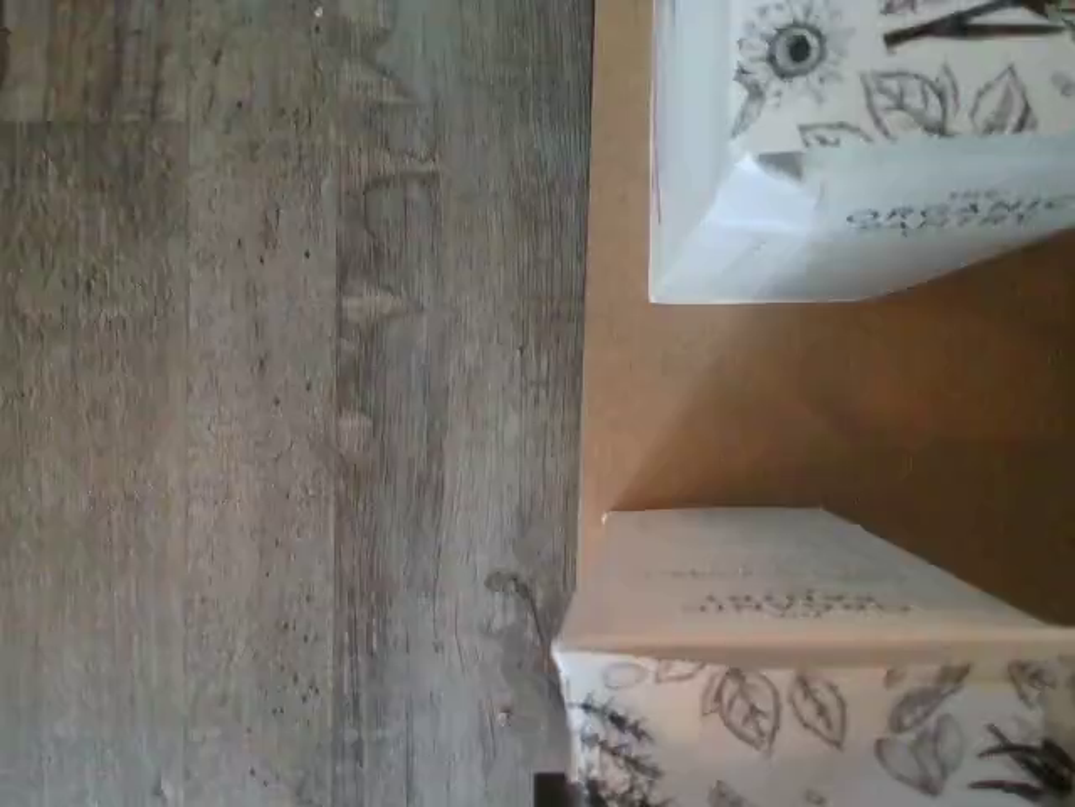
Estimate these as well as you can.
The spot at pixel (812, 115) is 26 cm above the floor.
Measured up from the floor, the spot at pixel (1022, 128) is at 26 cm.
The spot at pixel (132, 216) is 0 cm above the floor.
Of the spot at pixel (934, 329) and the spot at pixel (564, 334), the spot at pixel (564, 334) is lower.
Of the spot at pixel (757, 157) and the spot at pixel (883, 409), the spot at pixel (757, 157) is higher.
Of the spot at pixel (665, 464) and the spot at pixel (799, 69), the spot at pixel (665, 464) is lower.
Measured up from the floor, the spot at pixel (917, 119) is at 26 cm.
